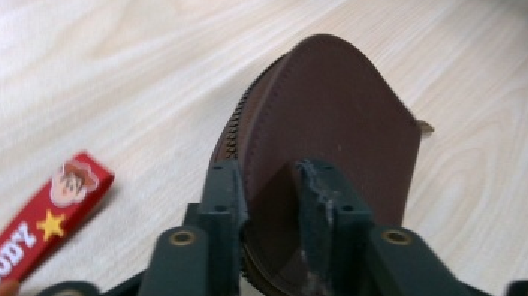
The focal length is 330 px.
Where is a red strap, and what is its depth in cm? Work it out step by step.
Pixel: (51, 217)
Endpoints: (18, 215), (54, 249)
Size in pixels = √((54 - 18)² + (249 - 215)²) = 50 px
True size ≈ 1.8 cm
Distance from the camera = focal length × true size / size in pixels = 330 × 1.8 / 50 = 11.9 cm
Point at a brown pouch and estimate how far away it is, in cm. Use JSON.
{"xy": [322, 111], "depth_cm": 14.0}
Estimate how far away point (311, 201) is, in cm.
8.9
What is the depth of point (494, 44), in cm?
23.3
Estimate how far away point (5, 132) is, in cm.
14.2
